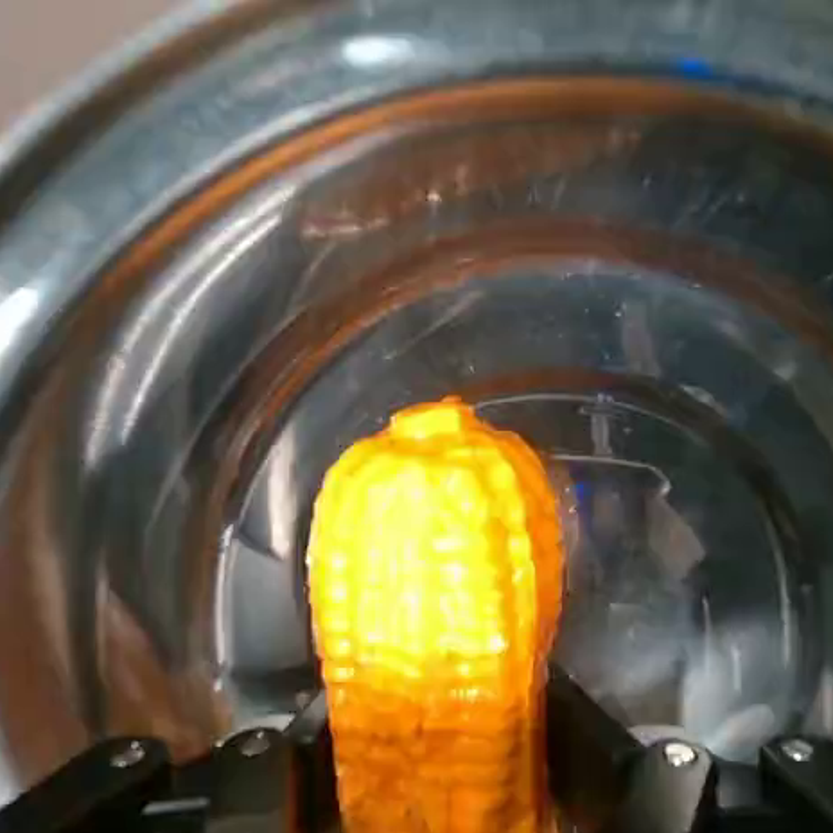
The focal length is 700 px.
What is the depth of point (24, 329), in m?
0.13
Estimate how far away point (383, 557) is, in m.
0.11
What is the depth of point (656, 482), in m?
0.20
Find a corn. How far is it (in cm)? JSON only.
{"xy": [435, 537], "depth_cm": 10.6}
